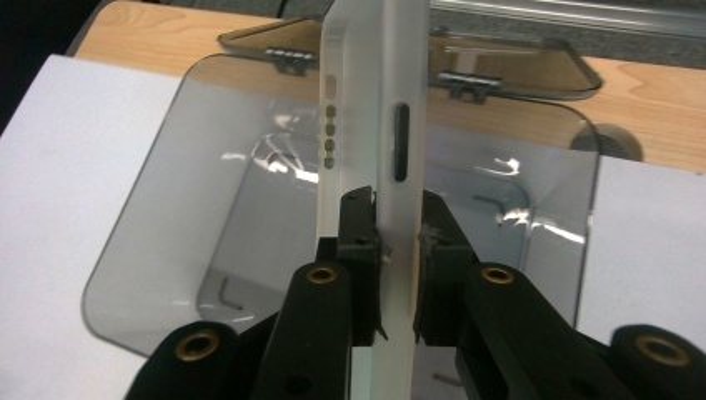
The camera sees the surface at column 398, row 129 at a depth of 2.9 inches.
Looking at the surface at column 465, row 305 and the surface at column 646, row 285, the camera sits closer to the surface at column 465, row 305.
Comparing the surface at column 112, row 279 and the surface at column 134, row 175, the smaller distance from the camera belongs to the surface at column 112, row 279.
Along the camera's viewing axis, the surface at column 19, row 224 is 13.1 inches out.
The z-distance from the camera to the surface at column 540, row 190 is 10.1 inches.
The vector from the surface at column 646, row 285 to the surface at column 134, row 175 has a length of 15.9 inches.
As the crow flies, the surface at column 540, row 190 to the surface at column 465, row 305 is 8.5 inches.
